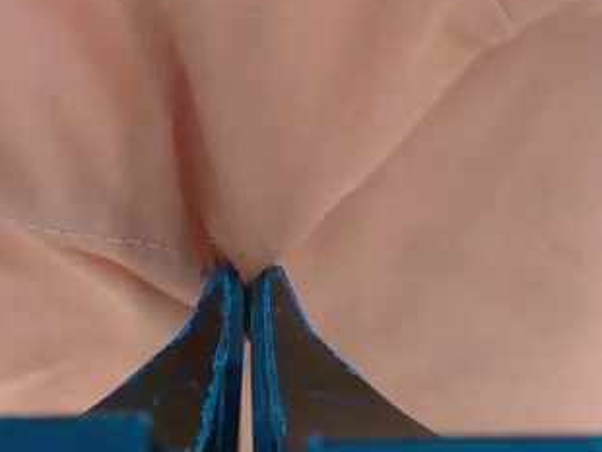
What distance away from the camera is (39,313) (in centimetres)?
15.6

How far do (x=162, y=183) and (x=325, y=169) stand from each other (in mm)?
33

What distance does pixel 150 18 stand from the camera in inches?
5.43

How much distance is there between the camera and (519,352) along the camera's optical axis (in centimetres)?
17.9

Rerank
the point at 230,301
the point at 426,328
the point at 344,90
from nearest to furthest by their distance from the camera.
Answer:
the point at 230,301 → the point at 344,90 → the point at 426,328

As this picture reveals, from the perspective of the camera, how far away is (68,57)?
0.451 feet

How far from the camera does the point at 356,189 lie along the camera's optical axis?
0.516 ft

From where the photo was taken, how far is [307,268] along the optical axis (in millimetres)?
164

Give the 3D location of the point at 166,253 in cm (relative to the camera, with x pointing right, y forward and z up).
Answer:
(-2.8, 15.4, -0.5)

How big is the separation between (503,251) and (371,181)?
0.035m

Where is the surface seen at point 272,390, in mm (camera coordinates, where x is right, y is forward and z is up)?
(-3, 89, -19)

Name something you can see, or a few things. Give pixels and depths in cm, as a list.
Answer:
- orange cloth (210, 14): 13.8 cm

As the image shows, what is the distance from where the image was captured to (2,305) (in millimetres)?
154

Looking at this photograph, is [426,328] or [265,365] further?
[426,328]

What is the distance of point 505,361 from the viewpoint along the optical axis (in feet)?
0.588
